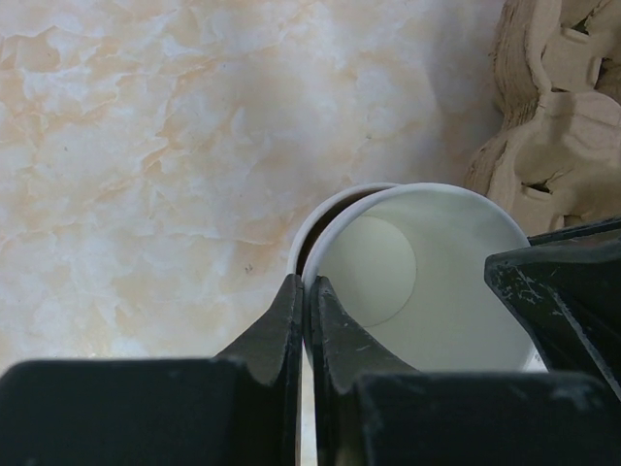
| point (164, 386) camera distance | 3cm |
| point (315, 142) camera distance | 29cm |
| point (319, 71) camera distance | 29cm |
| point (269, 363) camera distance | 8cm |
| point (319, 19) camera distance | 29cm |
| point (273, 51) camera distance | 29cm |
